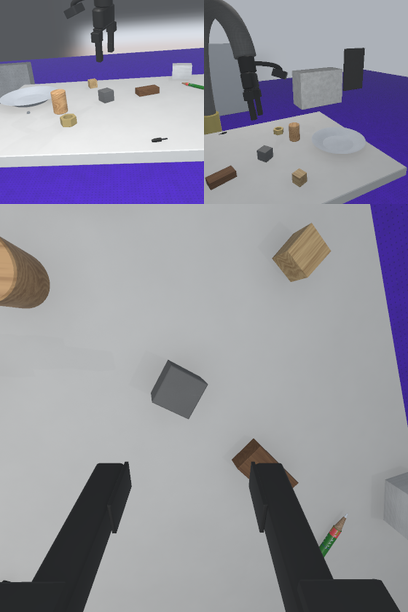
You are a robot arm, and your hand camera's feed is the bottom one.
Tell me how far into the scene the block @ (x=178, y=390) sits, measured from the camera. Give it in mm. 234mm
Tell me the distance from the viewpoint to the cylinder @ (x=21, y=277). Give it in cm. 17.0cm
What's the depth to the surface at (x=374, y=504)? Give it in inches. 15.0in
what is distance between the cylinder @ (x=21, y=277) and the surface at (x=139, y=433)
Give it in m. 0.160m
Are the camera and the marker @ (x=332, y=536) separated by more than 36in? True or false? false
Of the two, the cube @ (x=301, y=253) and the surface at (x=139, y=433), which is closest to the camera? the cube @ (x=301, y=253)
